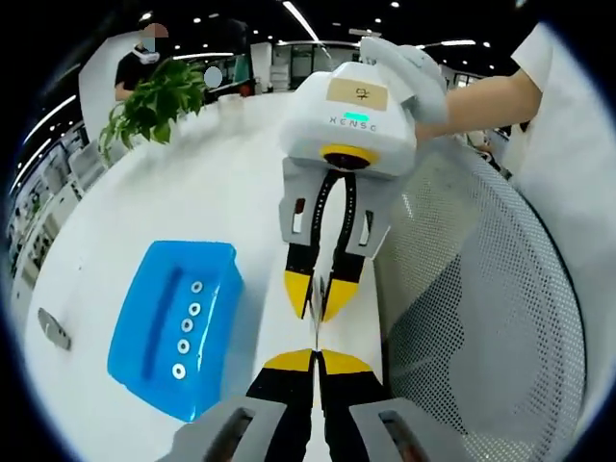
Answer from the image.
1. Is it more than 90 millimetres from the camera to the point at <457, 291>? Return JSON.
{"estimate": true}
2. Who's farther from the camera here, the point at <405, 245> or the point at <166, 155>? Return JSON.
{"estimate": "point at <166, 155>"}
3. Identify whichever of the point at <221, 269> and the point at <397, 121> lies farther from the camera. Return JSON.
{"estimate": "point at <221, 269>"}
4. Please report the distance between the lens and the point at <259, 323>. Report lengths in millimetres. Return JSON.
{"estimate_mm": 189}
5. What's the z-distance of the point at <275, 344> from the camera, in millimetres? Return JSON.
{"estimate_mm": 177}
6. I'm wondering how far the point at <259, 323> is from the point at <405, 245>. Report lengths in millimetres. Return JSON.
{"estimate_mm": 194}
